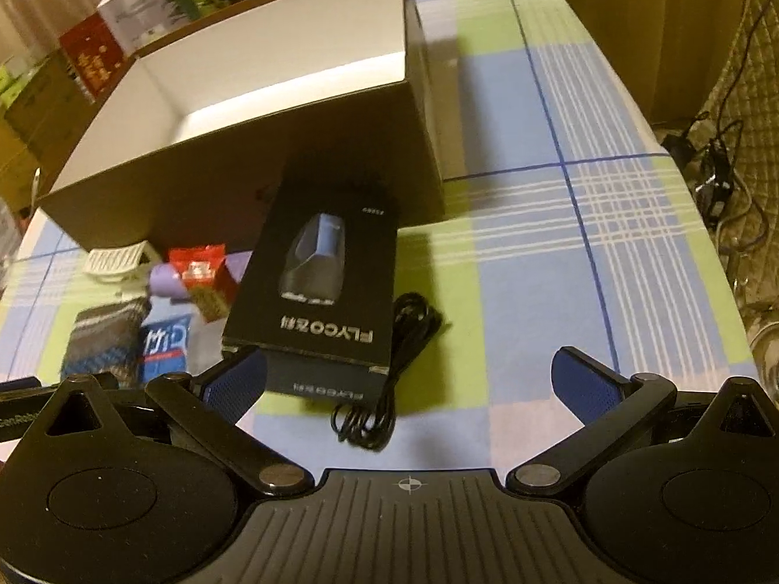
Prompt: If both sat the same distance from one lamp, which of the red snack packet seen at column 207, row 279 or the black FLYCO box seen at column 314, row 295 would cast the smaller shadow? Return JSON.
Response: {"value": "the red snack packet"}

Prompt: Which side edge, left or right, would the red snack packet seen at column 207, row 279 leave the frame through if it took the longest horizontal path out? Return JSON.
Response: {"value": "right"}

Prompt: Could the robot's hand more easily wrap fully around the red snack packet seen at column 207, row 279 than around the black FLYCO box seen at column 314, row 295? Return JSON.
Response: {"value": "yes"}

